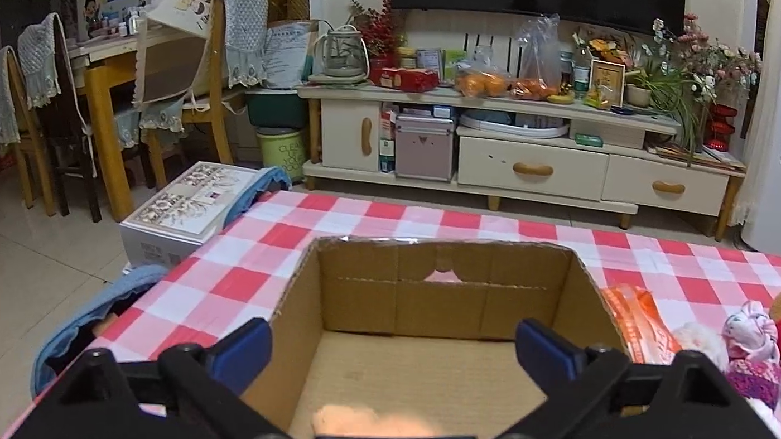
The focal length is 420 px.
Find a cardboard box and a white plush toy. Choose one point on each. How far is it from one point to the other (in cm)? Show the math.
Cardboard box: pixel (377, 324), depth ~ 35.3 cm
White plush toy: pixel (693, 337), depth ~ 26.9 cm
Gap in the image plane ~ 26.0 cm
Depth gap = 35.3 - 26.9 = 8.4 cm
Straight-line distance = sqrt(gap in the image plane**2 + depth gap**2) = sqrt(26.0**2 + 8.4**2) = 27.3 cm
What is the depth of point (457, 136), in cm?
141.5
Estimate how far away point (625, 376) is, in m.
0.081
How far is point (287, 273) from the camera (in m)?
0.445
